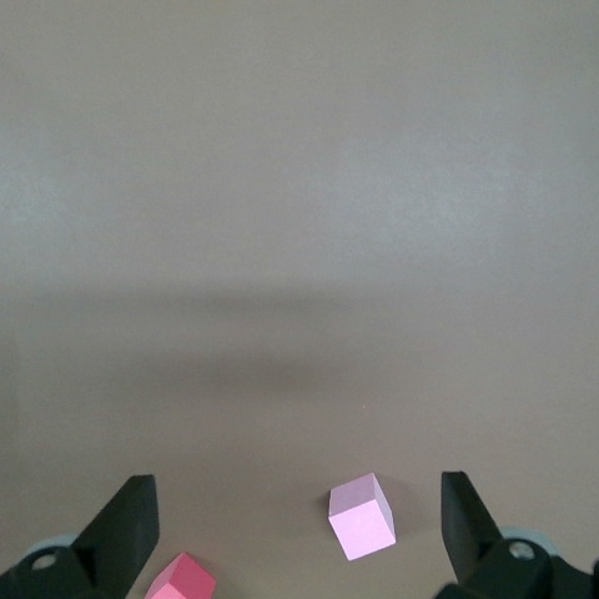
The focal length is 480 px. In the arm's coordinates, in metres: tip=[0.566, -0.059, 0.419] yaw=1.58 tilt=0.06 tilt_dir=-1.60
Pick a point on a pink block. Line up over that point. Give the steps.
Pink block: pixel (361, 517)
Going straight down, the gripper lands at: (339, 311)
Offset right in the image ≈ 0.024 m
Offset up in the image ≈ -0.229 m
Image right, in the arm's axes = (cos(yaw), sin(yaw)) = (cos(1.58), sin(1.58)) = (-0.009, 1.000)
Image up, in the arm's axes = (-sin(yaw), cos(yaw)) = (-1.000, -0.009)
Move = offset right · image right + offset up · image up = 0.024 · (-0.009, 1.000) + (-0.229) · (-1.000, -0.009) = (0.229, 0.026) m
New position = tip + move = (0.566, -0.059) + (0.229, 0.026) = (0.795, -0.033) m
Distance to move = √(0.229² + 0.026²) = 0.230 m
Lined up already (within 0.02 m)? 0.230 ≥ 0.02, so no
